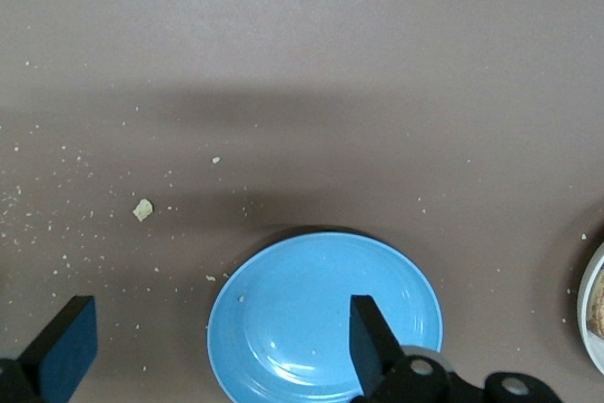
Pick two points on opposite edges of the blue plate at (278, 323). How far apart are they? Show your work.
Actual size ≈ 19.4 cm
Edges: (210, 318), (441, 318)
Size in pixels = 441 − 210 = 231 px
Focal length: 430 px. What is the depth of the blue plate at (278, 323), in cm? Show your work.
Distance = focal length × actual size ÷ size in pixels = 430 × 19.4 ÷ 231 = 36.1 cm
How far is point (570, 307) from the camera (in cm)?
38.3
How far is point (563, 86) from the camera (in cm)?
33.8
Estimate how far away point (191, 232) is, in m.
0.36
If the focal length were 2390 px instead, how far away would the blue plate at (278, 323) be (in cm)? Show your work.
Distance = focal length × actual size ÷ size in pixels = 2390 × 19.4 ÷ 231 = 200.7 cm
